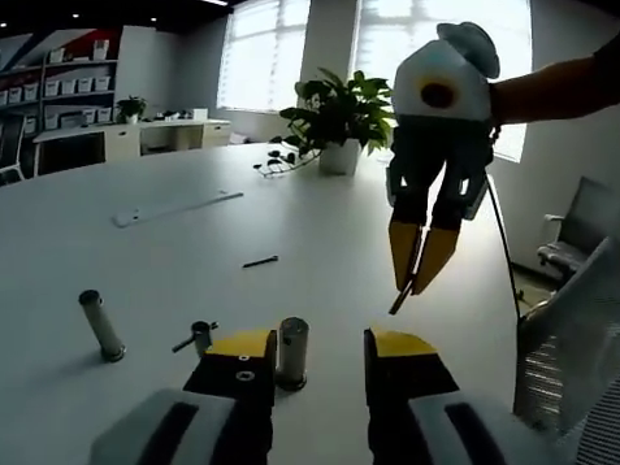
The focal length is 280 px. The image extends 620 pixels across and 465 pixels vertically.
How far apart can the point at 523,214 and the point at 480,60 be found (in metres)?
2.376

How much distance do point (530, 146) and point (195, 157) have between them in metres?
2.369

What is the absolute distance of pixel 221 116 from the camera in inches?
158.41

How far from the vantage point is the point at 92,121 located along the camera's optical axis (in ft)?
11.346

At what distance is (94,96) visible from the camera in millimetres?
3326

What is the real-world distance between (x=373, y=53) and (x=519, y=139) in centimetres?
165.1

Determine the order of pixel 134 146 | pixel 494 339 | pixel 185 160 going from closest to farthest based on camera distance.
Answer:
pixel 494 339
pixel 185 160
pixel 134 146

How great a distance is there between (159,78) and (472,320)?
595.9 centimetres

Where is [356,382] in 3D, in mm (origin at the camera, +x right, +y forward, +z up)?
(38, 205, -127)

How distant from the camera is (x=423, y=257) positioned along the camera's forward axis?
169 millimetres

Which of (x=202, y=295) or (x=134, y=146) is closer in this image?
(x=202, y=295)

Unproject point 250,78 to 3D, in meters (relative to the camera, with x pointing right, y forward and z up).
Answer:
(-0.895, 3.520, 2.246)

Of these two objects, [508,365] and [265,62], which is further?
[265,62]

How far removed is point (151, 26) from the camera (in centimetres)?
357.3

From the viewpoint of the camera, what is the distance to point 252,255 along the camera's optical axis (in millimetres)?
377

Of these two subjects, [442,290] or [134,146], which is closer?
[442,290]

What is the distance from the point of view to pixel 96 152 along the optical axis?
227.1 centimetres

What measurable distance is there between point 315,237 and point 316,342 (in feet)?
0.757

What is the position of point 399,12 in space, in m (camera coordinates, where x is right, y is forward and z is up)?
(0.895, 1.975, 2.172)

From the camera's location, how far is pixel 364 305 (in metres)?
0.301

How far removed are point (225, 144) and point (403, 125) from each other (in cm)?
361.6

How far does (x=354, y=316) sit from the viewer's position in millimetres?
284

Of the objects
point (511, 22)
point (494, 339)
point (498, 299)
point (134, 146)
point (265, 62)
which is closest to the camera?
point (494, 339)
